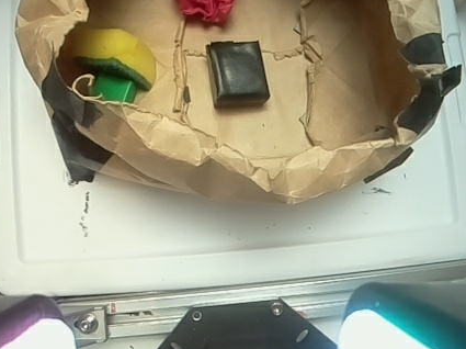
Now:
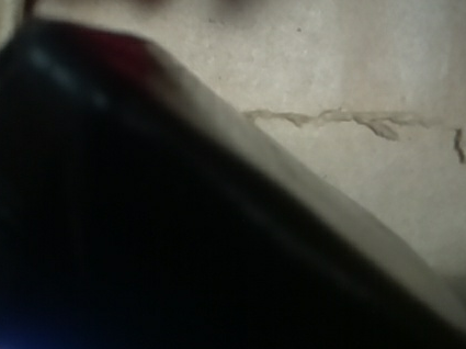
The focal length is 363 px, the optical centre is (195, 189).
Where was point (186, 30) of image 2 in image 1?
[215, 34]
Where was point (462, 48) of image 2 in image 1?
[274, 36]
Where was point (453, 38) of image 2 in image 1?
[272, 34]
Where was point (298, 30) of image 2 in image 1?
[238, 33]
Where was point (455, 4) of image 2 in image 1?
[272, 27]
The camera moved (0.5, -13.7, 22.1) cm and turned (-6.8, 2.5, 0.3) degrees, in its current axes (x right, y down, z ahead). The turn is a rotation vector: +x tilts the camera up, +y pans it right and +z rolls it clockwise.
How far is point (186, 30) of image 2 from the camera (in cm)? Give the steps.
Match in image 1: (215, 34)
Lens distortion: small
Corrected for the turn = (215, 34) rotated by (6.8, -2.5, -0.3) degrees = (199, -20)
Shift in y = -20 - 30 = -50 px
Pixels from centre = -20 - 189 = -209 px
Depth = (focal length * move down - pixels from centre * move ahead) / shift = (363 * (-13.7) - (-209) * 22.1) / (-50) = (-4973.1 - (-4618.9)) / (-50) = -354.2 / (-50) = 7.1 cm
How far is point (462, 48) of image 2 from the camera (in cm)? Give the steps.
Match in image 1: (274, 36)
Lens distortion: too large to triangulate
Estimated depth ≈ 6.0 cm
